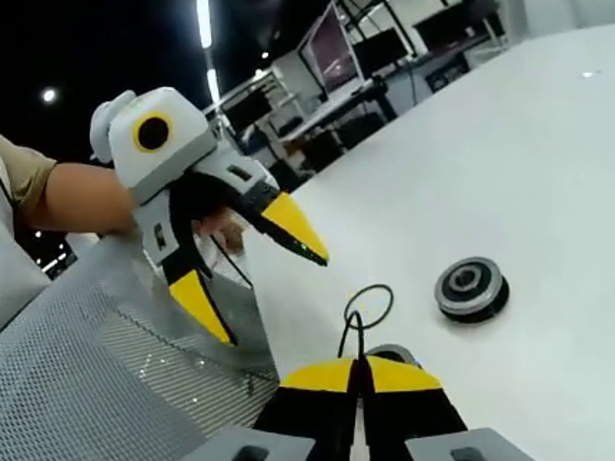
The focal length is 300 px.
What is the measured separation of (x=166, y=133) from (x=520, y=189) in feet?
0.920

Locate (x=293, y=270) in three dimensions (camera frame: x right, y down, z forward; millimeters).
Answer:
(-17, 47, 351)

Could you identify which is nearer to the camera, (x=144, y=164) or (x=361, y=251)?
(x=144, y=164)

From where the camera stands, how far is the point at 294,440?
0.055 meters

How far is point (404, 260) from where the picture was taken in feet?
0.793

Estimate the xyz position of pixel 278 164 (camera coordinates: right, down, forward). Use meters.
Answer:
(-0.357, -0.784, 3.592)

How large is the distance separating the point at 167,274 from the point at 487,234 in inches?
8.75

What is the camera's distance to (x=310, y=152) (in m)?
3.250

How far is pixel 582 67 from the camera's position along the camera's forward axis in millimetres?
297

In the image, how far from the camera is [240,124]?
10.610 ft

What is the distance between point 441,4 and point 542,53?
9.613 ft

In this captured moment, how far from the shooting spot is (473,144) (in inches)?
12.91

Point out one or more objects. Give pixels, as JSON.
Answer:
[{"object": "thin rubber ring", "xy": [348, 306]}]

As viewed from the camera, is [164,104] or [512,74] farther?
[512,74]

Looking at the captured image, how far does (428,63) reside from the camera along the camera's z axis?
1.718 metres

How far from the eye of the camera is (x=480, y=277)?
0.148 metres

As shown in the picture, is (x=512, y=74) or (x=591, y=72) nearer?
(x=591, y=72)

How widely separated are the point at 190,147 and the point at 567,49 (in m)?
0.792
